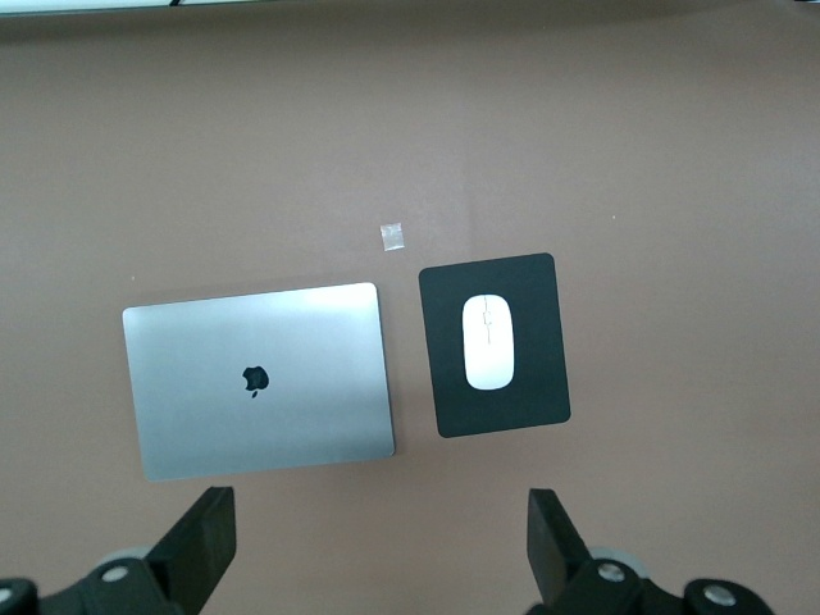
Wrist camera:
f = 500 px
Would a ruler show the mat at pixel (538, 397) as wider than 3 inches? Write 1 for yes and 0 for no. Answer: 1
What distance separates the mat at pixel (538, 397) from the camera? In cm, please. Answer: 60.4 centimeters.
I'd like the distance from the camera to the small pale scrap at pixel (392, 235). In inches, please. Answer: 23.3 inches.
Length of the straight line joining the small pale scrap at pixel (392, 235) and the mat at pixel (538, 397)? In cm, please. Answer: 26.5 centimeters.
